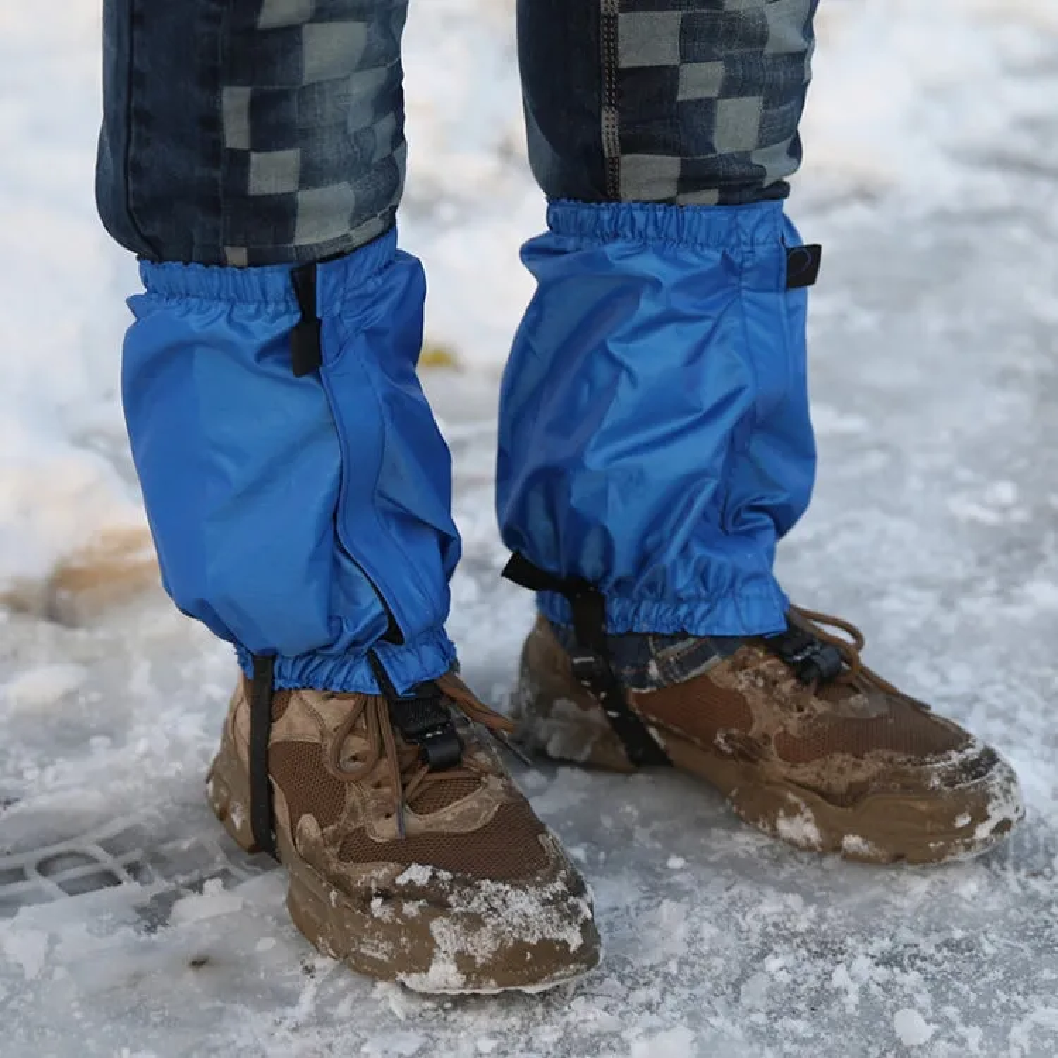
The brown hiking shoe at pixel (793, 746) — how wide is it in reality?
0.4 feet

how far away is the brown hiking shoe at pixel (793, 746) from the camera in this shot
4.2 feet

What distance separates the elastic hem at pixel (270, 278) from the shoe rubber sole at pixel (779, 799)?
1.3 feet

